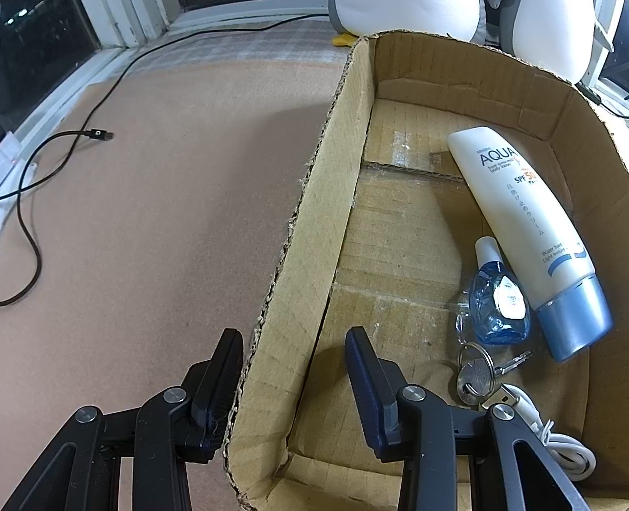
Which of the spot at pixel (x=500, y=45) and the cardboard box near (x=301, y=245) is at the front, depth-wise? The cardboard box near (x=301, y=245).
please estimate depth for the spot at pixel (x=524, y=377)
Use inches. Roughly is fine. 4 inches.
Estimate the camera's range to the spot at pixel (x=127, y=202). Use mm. 187 millimeters.
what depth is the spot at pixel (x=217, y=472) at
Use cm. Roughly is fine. 11 centimeters.
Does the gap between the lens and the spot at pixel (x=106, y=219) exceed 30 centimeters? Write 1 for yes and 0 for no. 0
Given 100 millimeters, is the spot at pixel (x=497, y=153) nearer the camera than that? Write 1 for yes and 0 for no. 0
